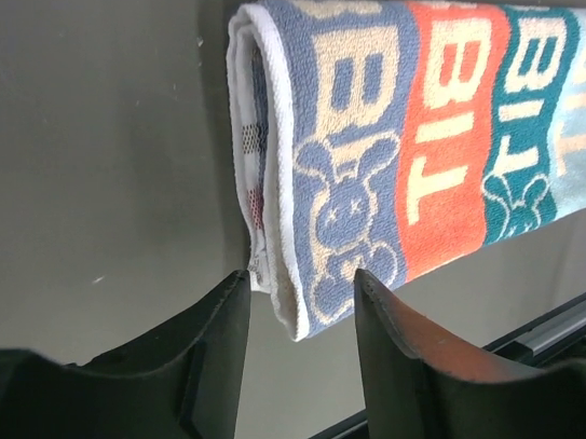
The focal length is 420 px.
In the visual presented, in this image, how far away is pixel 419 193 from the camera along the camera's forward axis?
0.676 feet

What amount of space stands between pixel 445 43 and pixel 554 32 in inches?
3.33

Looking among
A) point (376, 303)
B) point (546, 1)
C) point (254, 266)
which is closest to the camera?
point (376, 303)

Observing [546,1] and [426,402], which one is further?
[546,1]

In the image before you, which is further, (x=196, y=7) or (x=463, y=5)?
(x=463, y=5)

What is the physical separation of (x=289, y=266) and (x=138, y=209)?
6.1 cm

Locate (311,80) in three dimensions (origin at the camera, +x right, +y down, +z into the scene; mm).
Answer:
(6, -48, 146)

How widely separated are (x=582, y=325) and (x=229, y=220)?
448 millimetres

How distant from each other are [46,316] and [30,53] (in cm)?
8.8

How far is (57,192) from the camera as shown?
0.138 m

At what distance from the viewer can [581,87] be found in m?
0.251

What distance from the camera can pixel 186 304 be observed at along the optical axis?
0.587ft

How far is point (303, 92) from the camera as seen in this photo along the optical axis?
14.6cm

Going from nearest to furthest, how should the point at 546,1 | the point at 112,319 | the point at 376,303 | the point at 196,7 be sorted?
the point at 376,303 < the point at 196,7 < the point at 112,319 < the point at 546,1

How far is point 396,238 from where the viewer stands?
201mm

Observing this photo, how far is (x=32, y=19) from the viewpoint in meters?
0.120

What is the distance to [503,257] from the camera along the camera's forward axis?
0.315 m

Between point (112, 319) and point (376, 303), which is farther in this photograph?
point (112, 319)

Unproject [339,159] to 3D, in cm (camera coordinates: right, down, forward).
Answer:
(1.9, -2.4, 17.0)

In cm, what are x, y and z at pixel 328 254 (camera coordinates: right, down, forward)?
(1.5, 1.5, 18.0)

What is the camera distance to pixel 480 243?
235mm

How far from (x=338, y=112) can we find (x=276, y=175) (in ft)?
0.111

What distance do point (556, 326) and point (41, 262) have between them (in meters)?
0.455
